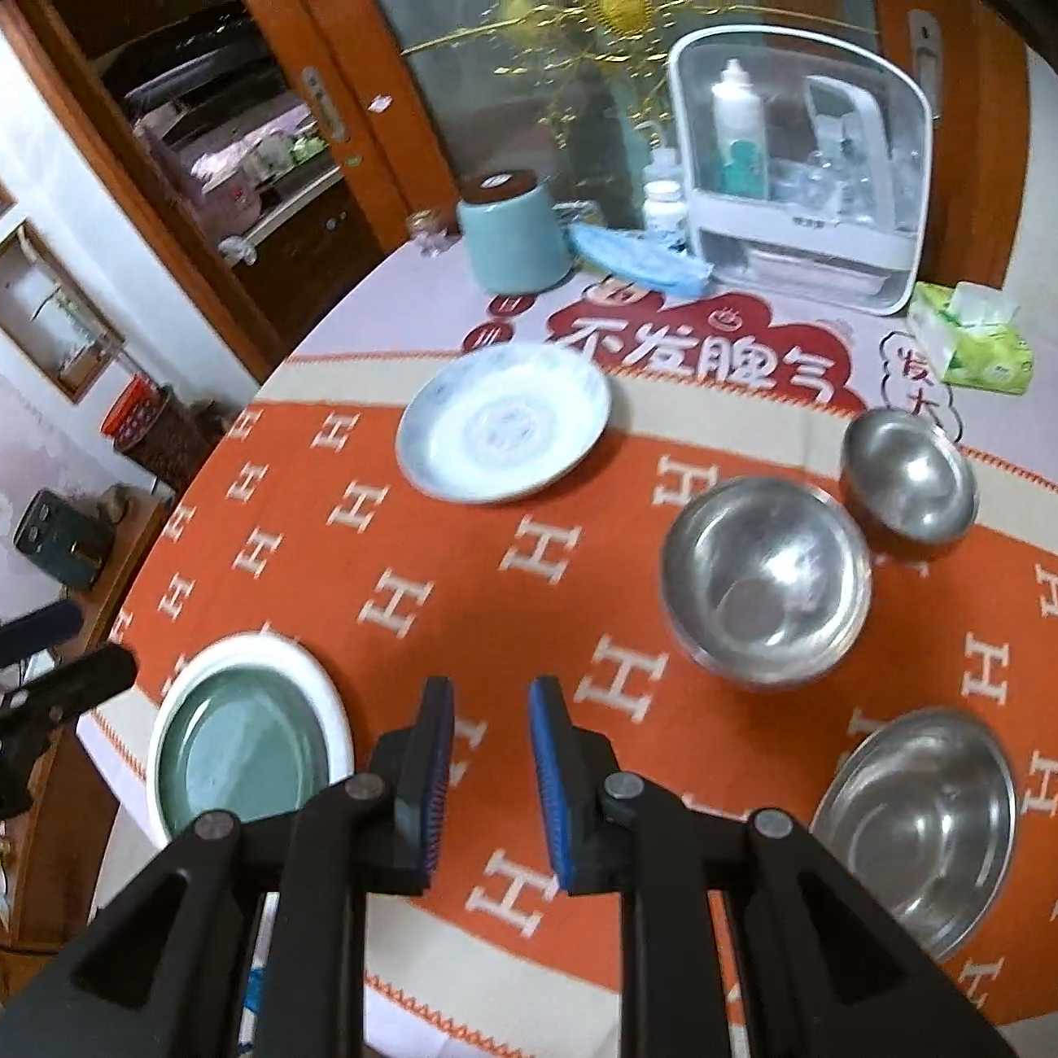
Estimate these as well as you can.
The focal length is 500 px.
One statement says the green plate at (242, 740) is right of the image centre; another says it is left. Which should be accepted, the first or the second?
The second.
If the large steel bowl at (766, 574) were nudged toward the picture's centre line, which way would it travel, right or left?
Left.
